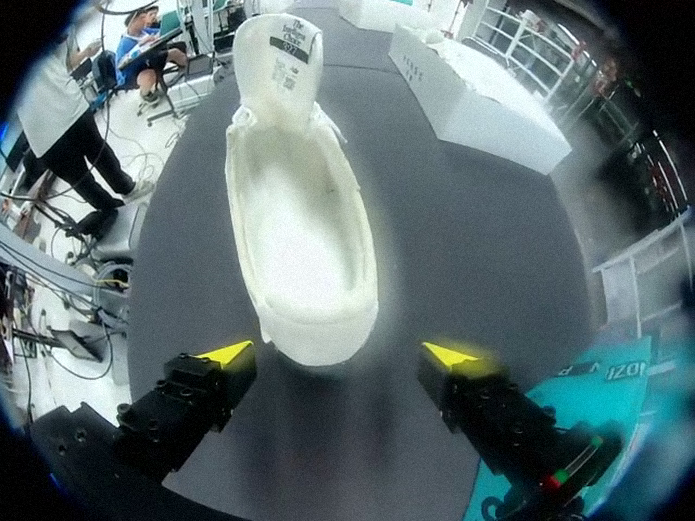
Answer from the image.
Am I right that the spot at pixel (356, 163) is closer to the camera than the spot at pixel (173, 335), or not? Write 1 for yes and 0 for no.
0
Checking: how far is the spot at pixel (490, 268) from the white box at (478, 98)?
roughly 21.4 cm
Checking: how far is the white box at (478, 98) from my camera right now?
Estimated at 19.2 cm.
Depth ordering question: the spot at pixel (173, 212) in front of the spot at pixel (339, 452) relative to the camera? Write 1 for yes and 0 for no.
0
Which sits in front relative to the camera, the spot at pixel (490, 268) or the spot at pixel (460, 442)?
The spot at pixel (460, 442) is nearer.
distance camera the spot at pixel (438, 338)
The camera is 19.1 cm from the spot at pixel (438, 338).
